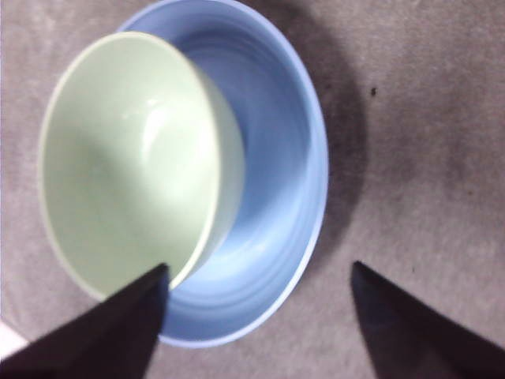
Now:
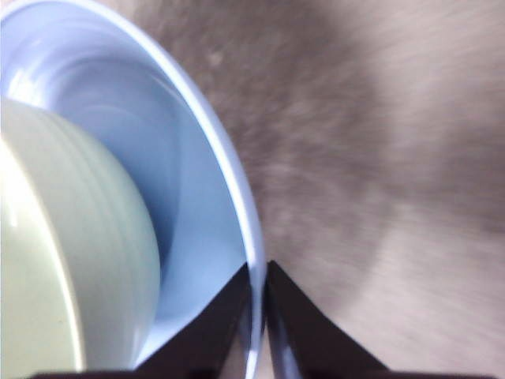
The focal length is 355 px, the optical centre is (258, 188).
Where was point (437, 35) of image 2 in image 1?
out of view
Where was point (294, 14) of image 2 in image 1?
out of view
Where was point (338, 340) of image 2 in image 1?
on the gripper
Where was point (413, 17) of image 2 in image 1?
out of view
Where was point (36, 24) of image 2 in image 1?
out of view
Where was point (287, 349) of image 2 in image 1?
on the gripper
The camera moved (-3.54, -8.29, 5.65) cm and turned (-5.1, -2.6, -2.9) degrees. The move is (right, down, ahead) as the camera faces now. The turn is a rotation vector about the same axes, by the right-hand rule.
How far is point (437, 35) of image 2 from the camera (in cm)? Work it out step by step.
Same point in image 1: out of view, so can't triangulate
Depth by eye ~ 12.9 cm
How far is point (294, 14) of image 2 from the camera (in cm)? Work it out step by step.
Same point in image 1: out of view, so can't triangulate
Depth by eye ~ 15.9 cm
